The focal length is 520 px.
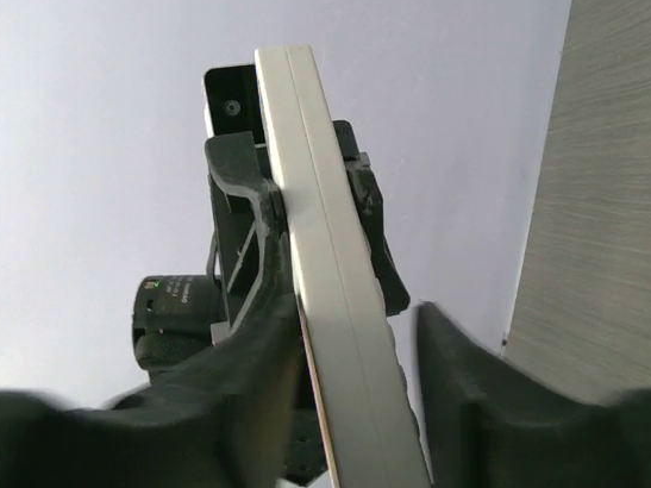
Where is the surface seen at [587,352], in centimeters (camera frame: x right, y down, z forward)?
(26.5, 11.0, 49.7)

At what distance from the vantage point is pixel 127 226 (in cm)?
69.5

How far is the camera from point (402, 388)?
112mm

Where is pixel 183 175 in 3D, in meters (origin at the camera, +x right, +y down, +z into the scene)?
(-0.184, -0.089, 0.691)

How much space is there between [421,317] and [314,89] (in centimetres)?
8.1

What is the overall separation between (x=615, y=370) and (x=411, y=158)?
37.7 centimetres

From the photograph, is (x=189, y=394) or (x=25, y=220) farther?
(x=25, y=220)

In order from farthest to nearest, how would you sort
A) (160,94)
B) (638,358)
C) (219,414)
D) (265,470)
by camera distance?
(160,94), (638,358), (265,470), (219,414)

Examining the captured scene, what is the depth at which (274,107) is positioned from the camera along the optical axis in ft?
0.521

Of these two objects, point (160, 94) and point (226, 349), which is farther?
point (160, 94)

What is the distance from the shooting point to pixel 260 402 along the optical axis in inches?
3.59

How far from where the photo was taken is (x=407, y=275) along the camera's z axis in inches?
28.58

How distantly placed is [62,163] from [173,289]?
0.474m

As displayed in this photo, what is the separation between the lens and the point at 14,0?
2.155 ft

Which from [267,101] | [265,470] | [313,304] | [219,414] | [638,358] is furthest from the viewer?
[638,358]

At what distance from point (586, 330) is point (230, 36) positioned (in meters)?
0.552

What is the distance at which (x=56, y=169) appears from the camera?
68.3cm

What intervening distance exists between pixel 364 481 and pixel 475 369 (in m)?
0.035

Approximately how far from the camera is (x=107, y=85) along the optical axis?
0.673 metres

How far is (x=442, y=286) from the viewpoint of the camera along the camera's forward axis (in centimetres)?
72.9

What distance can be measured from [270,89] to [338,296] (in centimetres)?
7.5

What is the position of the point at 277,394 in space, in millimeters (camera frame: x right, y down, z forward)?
(-10, 32, 109)

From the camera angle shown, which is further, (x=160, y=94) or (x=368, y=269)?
(x=160, y=94)
